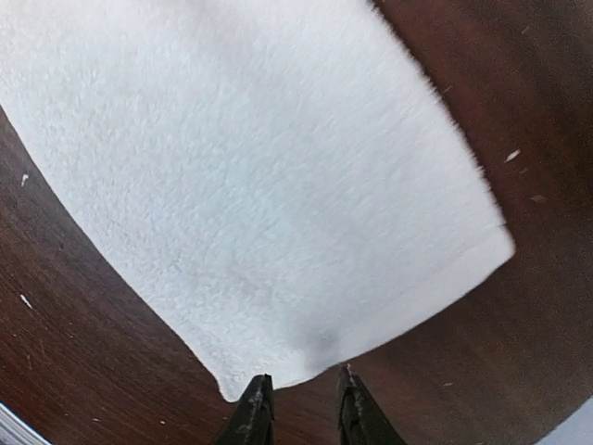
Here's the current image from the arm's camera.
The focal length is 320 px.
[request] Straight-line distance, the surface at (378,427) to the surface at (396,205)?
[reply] 2.8 inches.
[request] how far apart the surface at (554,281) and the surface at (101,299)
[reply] 8.5 inches.
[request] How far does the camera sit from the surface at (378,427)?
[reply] 2.4 inches.
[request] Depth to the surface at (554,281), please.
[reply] 4.7 inches.
